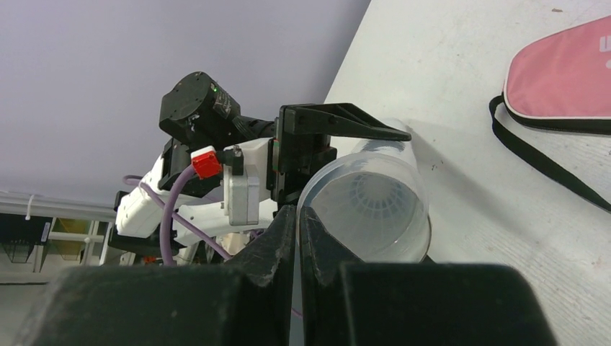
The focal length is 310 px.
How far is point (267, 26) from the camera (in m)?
0.660
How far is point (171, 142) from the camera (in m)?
0.404
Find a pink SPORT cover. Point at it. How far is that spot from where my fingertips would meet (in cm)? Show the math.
Where the fingertips would meet: at (296, 210), depth ≈ 14.9 cm
Pink SPORT cover: at (556, 89), depth ≈ 33.8 cm
Forward = object depth − fingertip depth = 33.8 − 14.9 = 18.9 cm
Right of the fingertips ≈ 28.1 cm
Down from the fingertips ≈ -10.9 cm
Distance = √(forward² + right² + down²) = √(18.9² + 28.1² + (-10.9)²) = 35.6 cm
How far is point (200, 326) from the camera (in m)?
0.029
